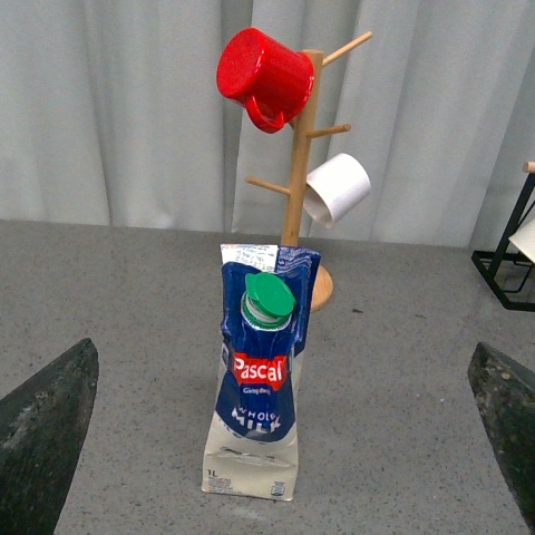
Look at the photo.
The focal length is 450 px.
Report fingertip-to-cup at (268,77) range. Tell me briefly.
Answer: approx 36.2 cm
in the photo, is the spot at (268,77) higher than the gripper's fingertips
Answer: yes
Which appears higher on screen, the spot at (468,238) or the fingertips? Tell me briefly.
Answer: The spot at (468,238) is higher in the image.
